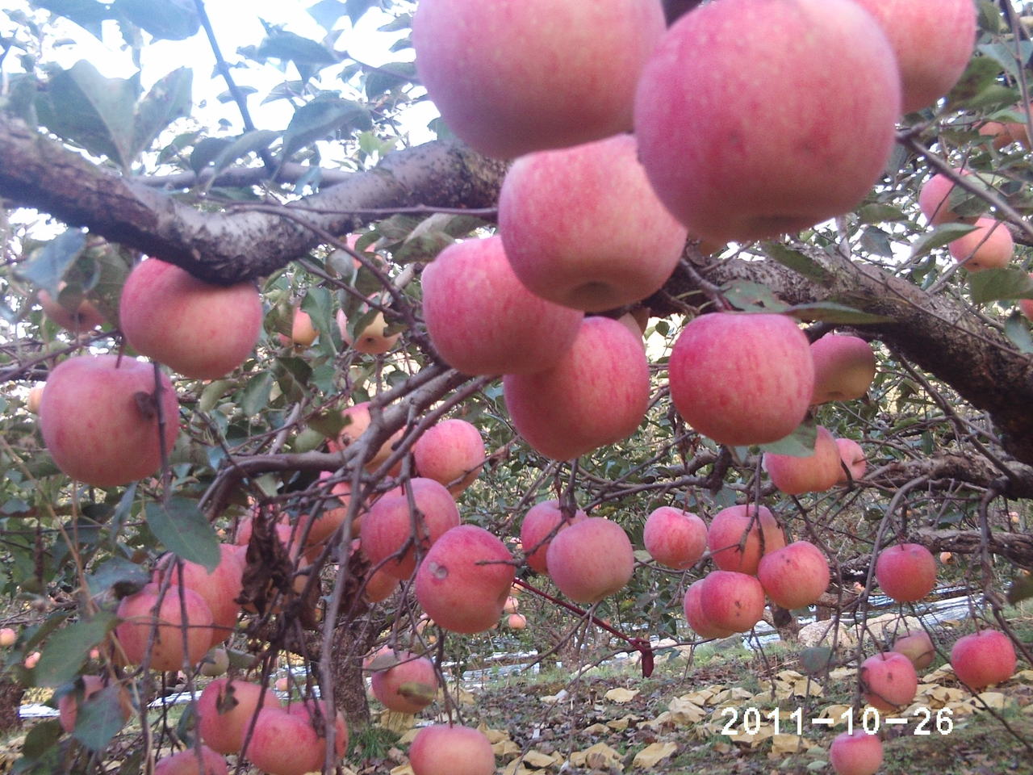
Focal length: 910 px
- the green leaf @ (834, 313) depth from viewpoint (centimetres): 49.8
- the apple @ (587, 225) depth (from camera) (centimetres): 41.9
- the point at (102, 442) vs the point at (775, 51) farther: point at (102, 442)
- estimated depth of the point at (711, 211) (centimetres): 33.2
